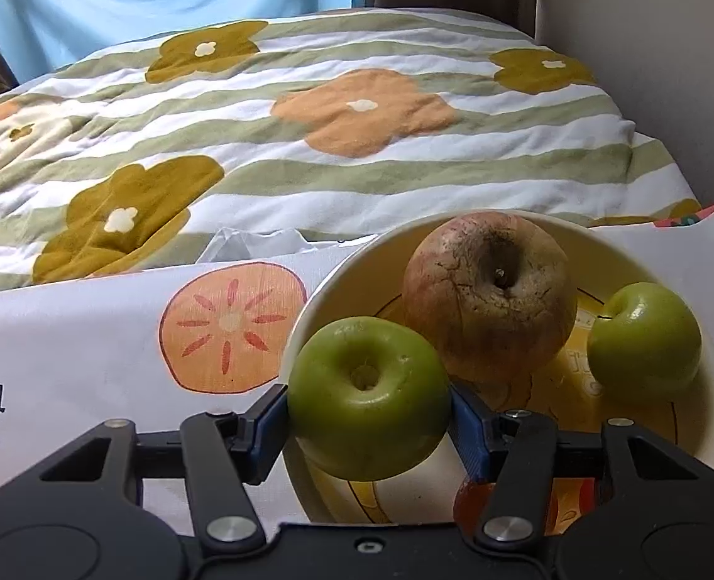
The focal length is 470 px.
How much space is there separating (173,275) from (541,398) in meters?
0.213

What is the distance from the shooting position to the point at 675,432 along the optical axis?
0.577 ft

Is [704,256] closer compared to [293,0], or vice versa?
[704,256]

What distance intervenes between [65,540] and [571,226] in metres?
0.246

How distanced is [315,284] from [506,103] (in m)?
0.639

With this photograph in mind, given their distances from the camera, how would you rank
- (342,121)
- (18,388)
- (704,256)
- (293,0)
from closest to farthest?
1. (18,388)
2. (704,256)
3. (342,121)
4. (293,0)

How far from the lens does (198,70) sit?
2.846 ft

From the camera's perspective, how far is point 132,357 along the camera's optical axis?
0.745 ft

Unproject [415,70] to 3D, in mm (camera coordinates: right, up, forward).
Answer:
(108, 415, 815)

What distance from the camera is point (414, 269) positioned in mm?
181

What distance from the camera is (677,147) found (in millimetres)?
770

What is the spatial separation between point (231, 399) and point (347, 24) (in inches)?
38.62

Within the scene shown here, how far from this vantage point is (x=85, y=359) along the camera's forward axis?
226mm

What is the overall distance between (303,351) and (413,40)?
95.3 centimetres

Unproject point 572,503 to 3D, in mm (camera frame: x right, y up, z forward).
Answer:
(87, -87, 161)

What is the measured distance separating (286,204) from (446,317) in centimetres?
43.6

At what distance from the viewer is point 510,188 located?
1.902 feet

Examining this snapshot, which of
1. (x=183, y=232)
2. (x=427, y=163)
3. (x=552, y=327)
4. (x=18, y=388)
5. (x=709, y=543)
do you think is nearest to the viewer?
(x=709, y=543)

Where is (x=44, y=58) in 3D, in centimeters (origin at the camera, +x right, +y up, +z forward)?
(-104.7, 76.8, 116.2)

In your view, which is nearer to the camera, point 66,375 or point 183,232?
point 66,375

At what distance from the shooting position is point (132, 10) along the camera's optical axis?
114.0 cm

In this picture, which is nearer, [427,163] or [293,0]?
[427,163]

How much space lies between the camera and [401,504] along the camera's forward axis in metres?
0.172
